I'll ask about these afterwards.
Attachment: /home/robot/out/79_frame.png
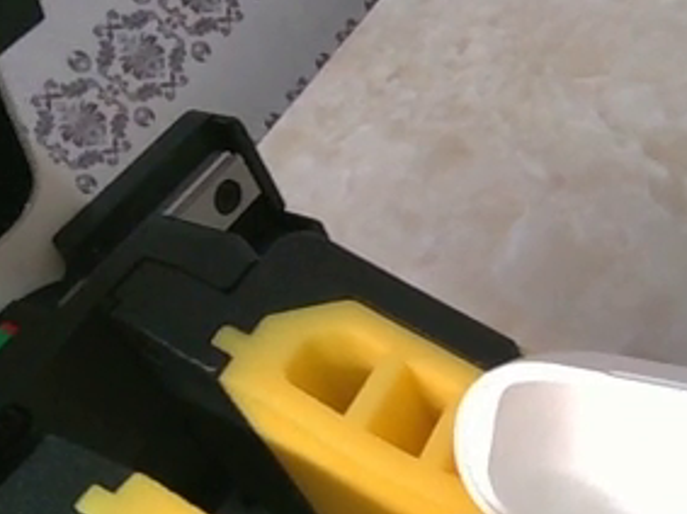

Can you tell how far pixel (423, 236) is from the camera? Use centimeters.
50.8
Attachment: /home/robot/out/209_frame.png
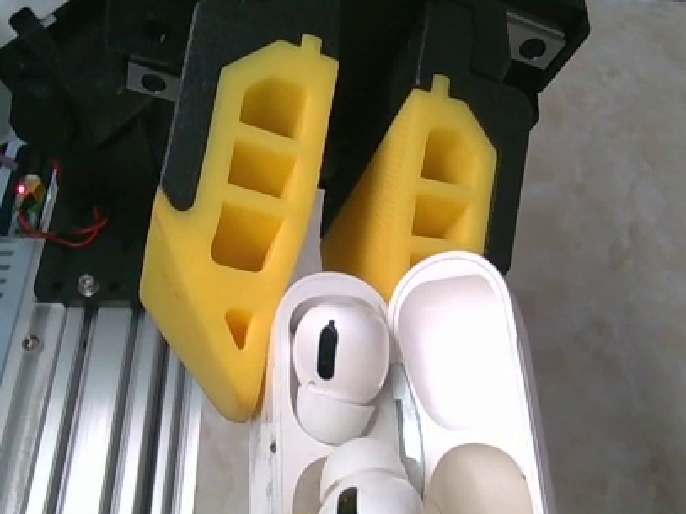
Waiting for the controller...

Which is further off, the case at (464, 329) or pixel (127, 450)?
pixel (127, 450)
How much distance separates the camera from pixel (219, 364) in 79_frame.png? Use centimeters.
12.5
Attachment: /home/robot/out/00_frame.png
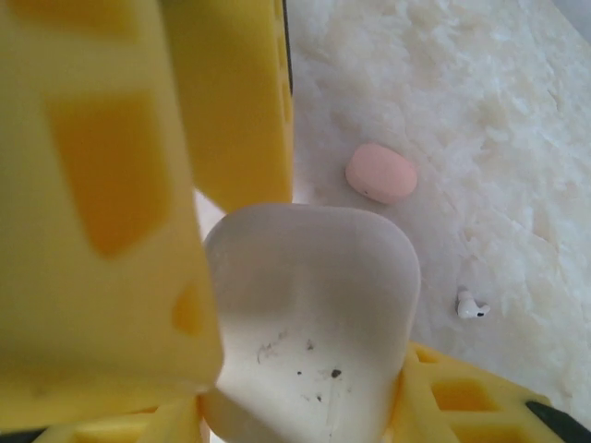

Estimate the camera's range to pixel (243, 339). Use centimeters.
6.9
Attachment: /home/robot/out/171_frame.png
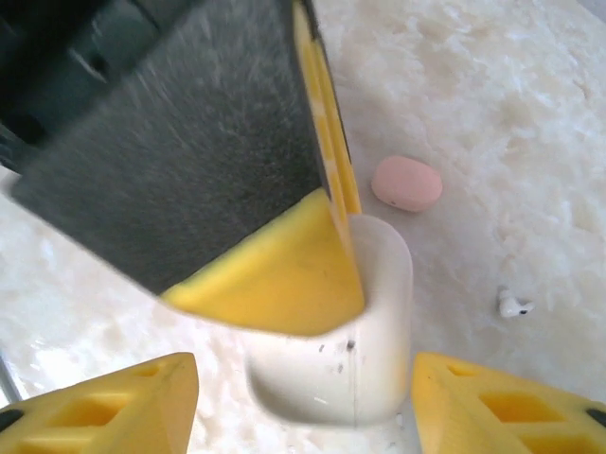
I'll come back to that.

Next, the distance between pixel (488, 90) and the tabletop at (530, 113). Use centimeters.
5.1
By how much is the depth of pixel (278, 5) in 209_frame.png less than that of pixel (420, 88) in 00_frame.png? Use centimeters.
24.7
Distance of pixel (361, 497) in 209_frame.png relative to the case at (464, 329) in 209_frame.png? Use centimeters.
3.4
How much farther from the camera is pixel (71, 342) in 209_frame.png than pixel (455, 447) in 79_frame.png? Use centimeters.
30.8
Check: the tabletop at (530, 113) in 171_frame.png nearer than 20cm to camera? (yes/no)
No
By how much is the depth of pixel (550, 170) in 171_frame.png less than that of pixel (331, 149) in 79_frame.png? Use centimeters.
23.8
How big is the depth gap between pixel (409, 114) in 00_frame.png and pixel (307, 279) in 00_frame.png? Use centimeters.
28.9
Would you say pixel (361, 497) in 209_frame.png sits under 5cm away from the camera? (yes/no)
No
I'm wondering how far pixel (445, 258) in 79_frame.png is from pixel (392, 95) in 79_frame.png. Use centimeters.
14.9
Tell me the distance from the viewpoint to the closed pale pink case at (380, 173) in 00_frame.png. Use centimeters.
30.0
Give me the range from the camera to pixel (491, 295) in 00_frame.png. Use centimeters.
31.7
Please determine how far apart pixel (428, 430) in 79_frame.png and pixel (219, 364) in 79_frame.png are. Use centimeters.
2.8
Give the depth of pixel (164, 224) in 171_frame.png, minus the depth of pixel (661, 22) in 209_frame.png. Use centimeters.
-57.8
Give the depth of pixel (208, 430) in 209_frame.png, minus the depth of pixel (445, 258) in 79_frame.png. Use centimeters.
-10.1
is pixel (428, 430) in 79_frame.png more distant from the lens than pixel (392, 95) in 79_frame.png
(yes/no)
No
